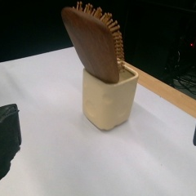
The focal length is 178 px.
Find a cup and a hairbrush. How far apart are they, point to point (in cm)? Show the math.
Cup: pixel (108, 99), depth ≈ 30.0 cm
Hairbrush: pixel (91, 43), depth ≈ 22.2 cm
Difference across the image ≈ 7.5 cm
Depth difference = 30.0 - 22.2 = 7.8 cm
Total distance = √(difference across the image² + depth difference²) = √(7.5² + 7.8²) = 10.8 cm
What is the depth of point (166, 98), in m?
0.479
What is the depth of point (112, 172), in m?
0.283
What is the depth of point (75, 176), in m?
0.274
